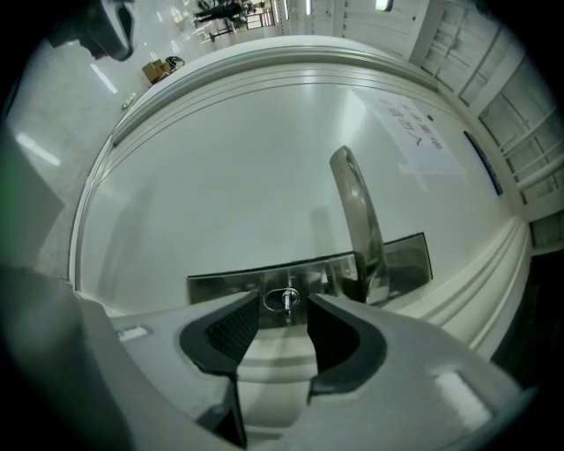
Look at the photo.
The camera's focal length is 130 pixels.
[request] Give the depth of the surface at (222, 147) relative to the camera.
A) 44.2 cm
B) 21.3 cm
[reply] B)
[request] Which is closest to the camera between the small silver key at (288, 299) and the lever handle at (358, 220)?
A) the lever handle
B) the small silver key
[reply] A)
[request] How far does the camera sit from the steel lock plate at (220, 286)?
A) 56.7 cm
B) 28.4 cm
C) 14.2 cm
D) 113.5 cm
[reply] C)
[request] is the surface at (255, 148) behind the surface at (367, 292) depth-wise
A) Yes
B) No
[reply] A)
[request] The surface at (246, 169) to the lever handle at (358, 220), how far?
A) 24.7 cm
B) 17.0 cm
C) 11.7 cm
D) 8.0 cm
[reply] B)
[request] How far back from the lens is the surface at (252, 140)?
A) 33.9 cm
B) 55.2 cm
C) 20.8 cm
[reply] C)
